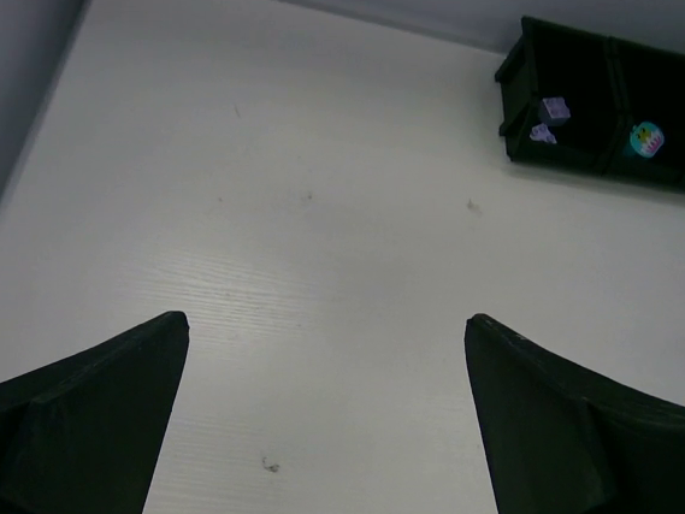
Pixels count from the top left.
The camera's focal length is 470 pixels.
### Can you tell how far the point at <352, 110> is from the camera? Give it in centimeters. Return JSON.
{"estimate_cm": 57.6}

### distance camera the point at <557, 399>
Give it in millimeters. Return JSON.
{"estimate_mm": 84}

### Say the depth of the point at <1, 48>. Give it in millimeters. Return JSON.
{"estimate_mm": 463}

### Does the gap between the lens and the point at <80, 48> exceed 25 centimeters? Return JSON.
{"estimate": true}

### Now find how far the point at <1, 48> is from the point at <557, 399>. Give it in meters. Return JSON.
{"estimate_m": 0.581}

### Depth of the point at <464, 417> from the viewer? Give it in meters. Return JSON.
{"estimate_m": 0.457}

